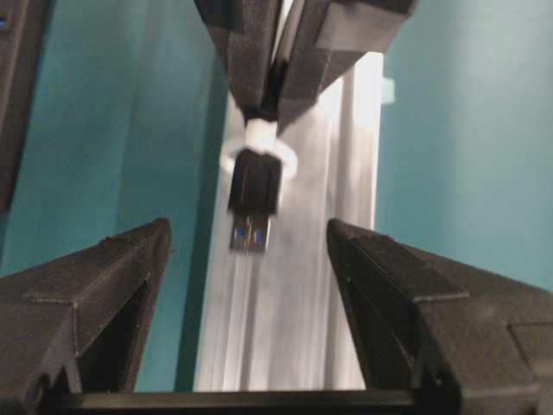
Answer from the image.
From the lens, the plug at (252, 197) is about 14.9 cm away.
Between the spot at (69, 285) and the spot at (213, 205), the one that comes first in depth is the spot at (69, 285).
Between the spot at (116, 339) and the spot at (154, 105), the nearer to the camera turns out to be the spot at (116, 339).
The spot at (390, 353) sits 11.6 cm from the camera.
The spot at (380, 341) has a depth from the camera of 12.2 cm.
